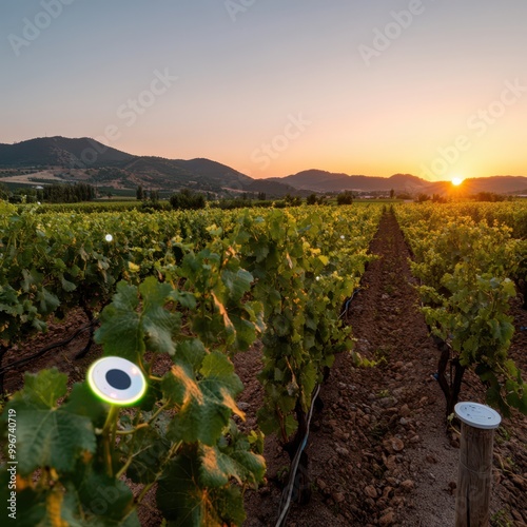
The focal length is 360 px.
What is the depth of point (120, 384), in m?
0.995
